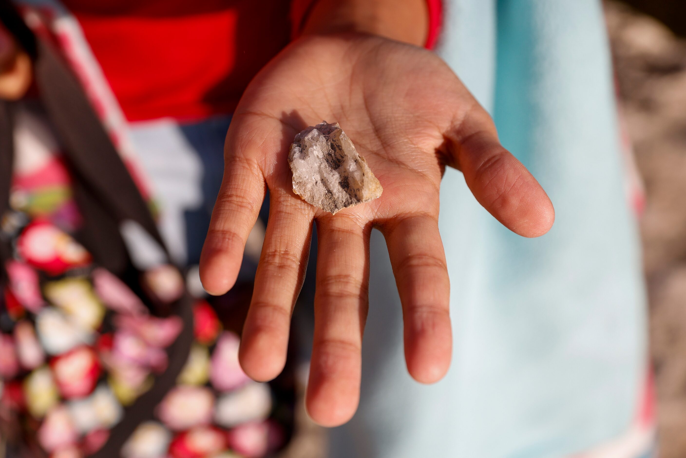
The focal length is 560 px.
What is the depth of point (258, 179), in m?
0.178
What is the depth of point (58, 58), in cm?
22.3
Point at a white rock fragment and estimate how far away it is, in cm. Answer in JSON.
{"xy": [330, 169], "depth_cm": 19.5}
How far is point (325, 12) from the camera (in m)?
0.230
